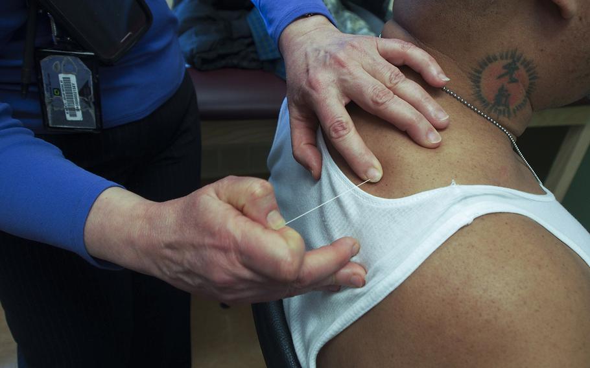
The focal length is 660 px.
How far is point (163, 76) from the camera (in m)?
0.671
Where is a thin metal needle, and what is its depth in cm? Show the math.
Location: (325, 203)
Endpoints: (284, 224), (370, 179)
Size in pixels = sqrt((370 - 284)^2 + (224 - 179)^2) = 97 px
Physical size: about 7.9 cm
Distance = focal length * physical size / size in pixels = 660 * 7.9 / 97 = 53.8 cm
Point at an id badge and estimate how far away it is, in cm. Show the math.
Location: (69, 90)
Endpoints: (58, 50), (80, 131)
Size in pixels = sqrt((80 - 58)^2 + (131 - 50)^2) = 84 px
Physical size: about 7.5 cm
Distance = focal length * physical size / size in pixels = 660 * 7.5 / 84 = 58.9 cm
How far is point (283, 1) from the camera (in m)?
0.673
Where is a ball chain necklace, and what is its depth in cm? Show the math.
Location: (495, 123)
Endpoints: (379, 34), (541, 181)
Size in pixels = sqrt((541 - 379)^2 + (181 - 34)^2) = 219 px
Physical size: about 18.0 cm
Distance = focal length * physical size / size in pixels = 660 * 18.0 / 219 = 54.2 cm
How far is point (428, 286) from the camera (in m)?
0.461
